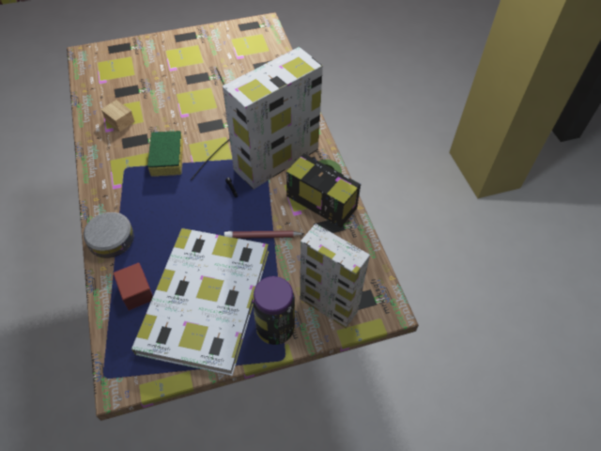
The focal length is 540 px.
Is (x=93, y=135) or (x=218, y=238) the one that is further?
(x=93, y=135)

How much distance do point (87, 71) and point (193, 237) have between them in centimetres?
58.3

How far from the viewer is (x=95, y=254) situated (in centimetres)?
98.9

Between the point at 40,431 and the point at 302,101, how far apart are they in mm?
1344

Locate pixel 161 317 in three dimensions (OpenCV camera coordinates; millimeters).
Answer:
(-232, 152, 904)

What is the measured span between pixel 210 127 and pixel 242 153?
19.9cm

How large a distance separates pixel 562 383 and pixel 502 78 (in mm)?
1029

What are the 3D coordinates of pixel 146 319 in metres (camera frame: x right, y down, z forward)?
(-0.256, 0.156, 0.900)

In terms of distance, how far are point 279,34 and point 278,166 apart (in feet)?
1.544

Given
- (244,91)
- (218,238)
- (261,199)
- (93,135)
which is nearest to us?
(244,91)

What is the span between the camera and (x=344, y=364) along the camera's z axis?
5.893 feet

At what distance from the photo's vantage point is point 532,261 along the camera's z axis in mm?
2032

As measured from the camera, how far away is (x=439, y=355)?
5.958ft

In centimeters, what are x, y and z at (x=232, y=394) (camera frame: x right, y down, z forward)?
(-21.7, 53.8, 173.5)

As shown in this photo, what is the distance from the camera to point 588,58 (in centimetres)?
170.3

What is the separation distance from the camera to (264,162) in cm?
105.5

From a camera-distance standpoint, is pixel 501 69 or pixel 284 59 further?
pixel 501 69

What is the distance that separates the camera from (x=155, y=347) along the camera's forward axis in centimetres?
87.3

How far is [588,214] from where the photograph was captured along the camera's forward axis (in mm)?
2161

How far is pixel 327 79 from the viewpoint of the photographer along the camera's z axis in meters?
2.616

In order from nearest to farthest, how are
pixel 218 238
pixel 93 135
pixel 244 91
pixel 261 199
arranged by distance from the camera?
pixel 244 91, pixel 218 238, pixel 261 199, pixel 93 135

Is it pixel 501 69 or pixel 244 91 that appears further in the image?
pixel 501 69

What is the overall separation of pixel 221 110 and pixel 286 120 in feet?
0.881
